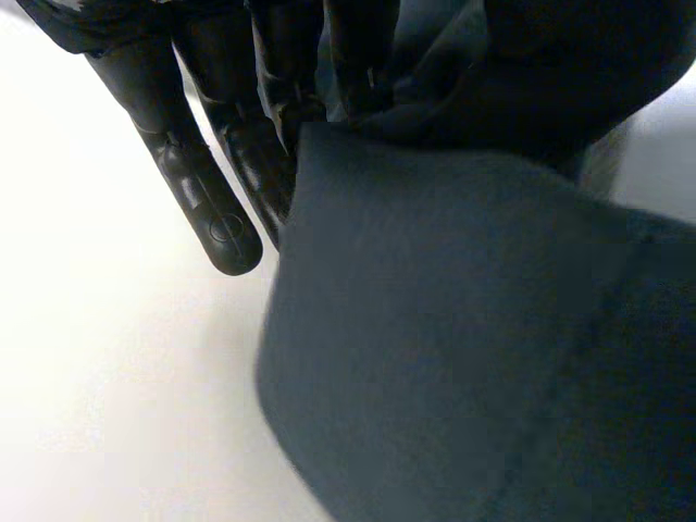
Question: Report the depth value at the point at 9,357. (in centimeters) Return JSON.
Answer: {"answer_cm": 25.6}

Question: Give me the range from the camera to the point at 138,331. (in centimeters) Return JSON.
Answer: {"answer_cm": 25.9}

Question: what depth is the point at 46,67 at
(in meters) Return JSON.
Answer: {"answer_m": 0.355}

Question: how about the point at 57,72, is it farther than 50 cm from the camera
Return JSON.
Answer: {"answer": false}

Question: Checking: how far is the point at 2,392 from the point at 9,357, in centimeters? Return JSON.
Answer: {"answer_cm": 2.0}

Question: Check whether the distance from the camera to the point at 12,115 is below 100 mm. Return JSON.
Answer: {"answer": false}

